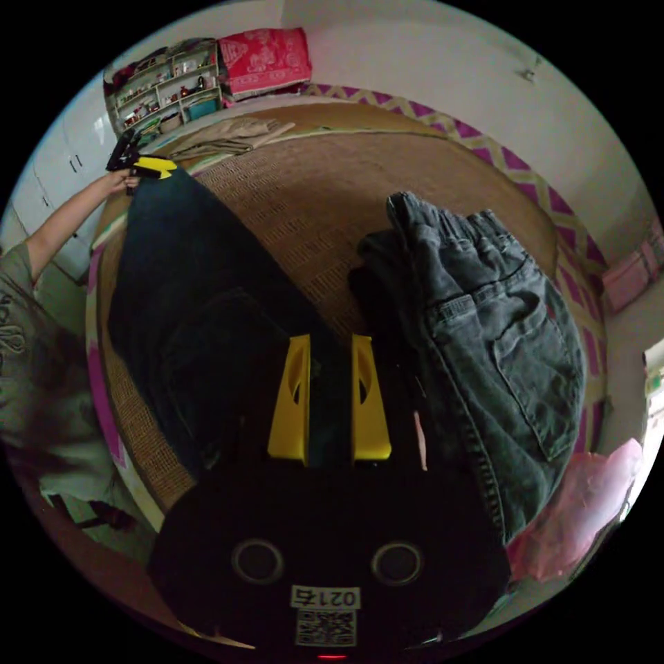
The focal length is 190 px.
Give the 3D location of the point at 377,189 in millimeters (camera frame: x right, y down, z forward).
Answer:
(98, -330, 360)

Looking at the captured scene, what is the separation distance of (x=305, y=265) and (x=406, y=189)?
350mm

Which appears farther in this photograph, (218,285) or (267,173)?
(267,173)

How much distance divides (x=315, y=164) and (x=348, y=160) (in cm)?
10.2

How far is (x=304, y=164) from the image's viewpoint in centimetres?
38.0

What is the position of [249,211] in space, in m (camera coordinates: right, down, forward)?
(-0.159, -0.234, 0.302)

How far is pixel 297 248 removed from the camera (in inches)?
10.92

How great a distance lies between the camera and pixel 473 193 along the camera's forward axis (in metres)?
0.441

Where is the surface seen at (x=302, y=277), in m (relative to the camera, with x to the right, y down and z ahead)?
(-0.044, -0.082, 0.260)

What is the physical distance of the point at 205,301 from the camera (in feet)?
0.736

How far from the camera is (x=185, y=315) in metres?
0.215

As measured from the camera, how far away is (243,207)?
306 millimetres

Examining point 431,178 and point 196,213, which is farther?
point 431,178

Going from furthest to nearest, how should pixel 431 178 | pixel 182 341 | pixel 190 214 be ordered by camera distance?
pixel 431 178 → pixel 190 214 → pixel 182 341

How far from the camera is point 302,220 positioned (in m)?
0.300

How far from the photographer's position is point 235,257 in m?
0.254

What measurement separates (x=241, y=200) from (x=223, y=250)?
154 mm

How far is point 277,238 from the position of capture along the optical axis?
282mm

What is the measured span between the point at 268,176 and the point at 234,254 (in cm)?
26.9

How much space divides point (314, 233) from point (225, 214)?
0.593ft

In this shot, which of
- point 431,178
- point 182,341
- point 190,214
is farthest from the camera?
point 431,178

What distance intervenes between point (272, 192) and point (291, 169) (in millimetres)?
116

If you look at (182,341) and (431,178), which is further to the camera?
(431,178)
